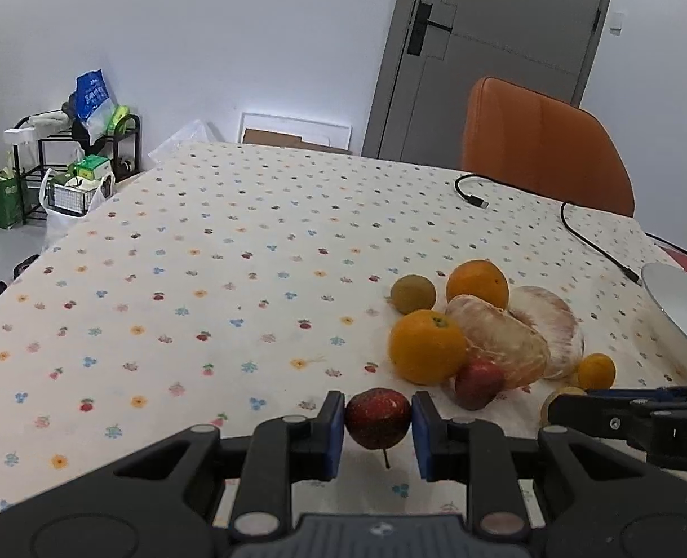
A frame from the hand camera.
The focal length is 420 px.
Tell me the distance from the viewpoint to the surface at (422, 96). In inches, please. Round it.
about 63 inches
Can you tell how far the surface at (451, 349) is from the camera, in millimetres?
about 194 millimetres
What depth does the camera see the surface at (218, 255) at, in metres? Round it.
about 0.28 metres
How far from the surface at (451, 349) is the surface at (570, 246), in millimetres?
about 311 millimetres
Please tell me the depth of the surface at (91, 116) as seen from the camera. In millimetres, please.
about 1391 millimetres
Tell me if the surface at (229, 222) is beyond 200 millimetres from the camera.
yes
